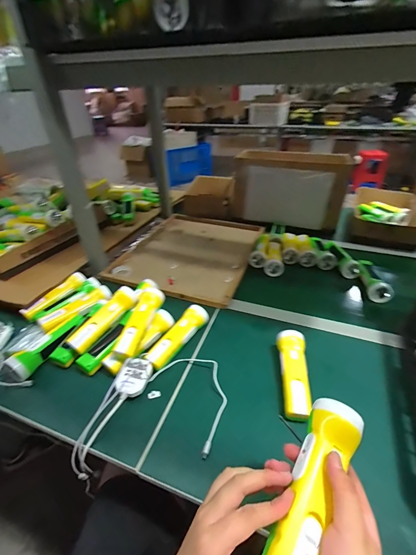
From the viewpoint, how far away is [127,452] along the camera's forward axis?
0.45 meters

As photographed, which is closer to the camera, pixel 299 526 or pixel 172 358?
pixel 299 526

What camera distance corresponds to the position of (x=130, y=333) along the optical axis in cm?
55.8

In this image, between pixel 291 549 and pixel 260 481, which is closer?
pixel 291 549

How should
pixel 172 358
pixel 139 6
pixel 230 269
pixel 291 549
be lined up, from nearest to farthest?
pixel 291 549 → pixel 139 6 → pixel 172 358 → pixel 230 269

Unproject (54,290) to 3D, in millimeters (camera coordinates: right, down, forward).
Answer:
(-411, 34, 732)

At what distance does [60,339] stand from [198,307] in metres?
0.31

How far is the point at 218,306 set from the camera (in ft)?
2.33

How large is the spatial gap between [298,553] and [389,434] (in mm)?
327

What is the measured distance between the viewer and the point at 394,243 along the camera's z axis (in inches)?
37.75

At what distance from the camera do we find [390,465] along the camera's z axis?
421mm

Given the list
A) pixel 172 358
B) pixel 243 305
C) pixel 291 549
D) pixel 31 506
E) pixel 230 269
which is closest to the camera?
pixel 291 549

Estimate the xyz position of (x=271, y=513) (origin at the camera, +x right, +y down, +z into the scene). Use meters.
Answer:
(0.056, 0.208, 0.242)

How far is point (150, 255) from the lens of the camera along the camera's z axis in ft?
2.95

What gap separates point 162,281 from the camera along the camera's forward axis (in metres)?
0.80

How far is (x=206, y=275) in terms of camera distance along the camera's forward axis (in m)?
0.85

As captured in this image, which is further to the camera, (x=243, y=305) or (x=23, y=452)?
(x=23, y=452)

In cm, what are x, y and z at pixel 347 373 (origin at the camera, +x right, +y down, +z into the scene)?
(27.6, 19.1, 54.3)

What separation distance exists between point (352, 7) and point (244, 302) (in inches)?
22.64

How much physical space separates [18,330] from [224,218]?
829 millimetres

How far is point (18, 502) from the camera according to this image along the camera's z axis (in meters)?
1.07

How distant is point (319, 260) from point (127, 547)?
0.79 m

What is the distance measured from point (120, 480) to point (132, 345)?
27.3cm
